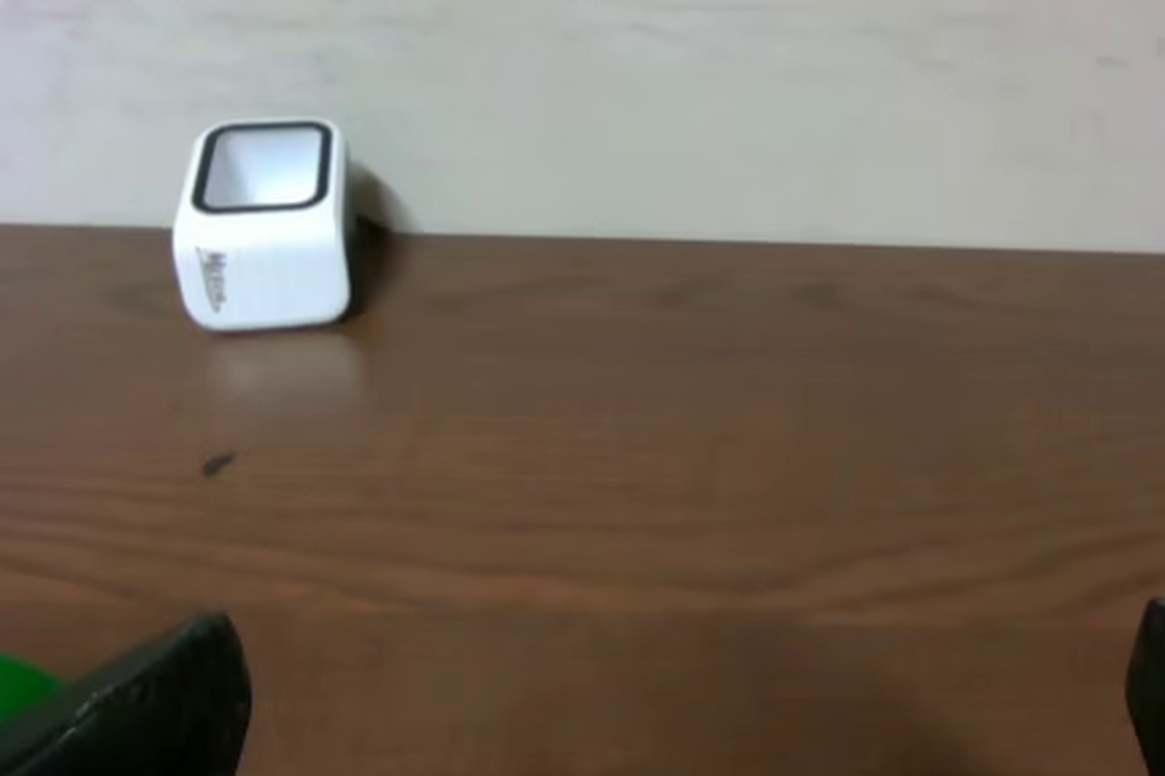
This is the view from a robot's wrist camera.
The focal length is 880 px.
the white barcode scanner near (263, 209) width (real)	0.089 m
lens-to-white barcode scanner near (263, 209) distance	0.476 m
